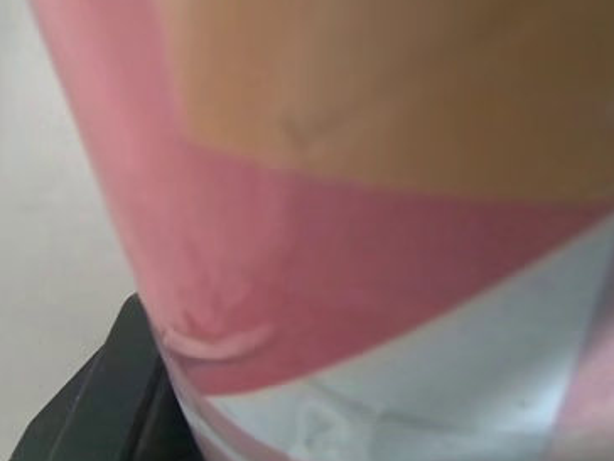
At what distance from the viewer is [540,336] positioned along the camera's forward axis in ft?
0.162

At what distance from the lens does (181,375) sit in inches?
2.45

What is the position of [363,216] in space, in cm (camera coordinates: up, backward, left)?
(0.1, -4.6, -0.4)

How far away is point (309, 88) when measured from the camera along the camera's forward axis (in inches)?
1.71

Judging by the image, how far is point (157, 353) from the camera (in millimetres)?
69

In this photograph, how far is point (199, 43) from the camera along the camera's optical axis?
45mm

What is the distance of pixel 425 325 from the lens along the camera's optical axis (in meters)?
0.050

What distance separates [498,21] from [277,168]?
0.018m

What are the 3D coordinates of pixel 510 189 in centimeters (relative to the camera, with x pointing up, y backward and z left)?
(0.3, -4.4, -1.4)

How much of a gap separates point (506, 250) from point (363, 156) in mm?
12

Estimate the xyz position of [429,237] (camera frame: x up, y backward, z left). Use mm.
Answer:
(0, -46, -9)

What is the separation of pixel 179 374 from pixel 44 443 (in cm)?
1.4

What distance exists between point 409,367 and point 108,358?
0.110 ft

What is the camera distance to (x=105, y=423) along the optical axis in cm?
6.3

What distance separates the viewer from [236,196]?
0.164ft

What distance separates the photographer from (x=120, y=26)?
0.049 m

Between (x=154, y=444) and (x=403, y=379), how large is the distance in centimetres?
2.6
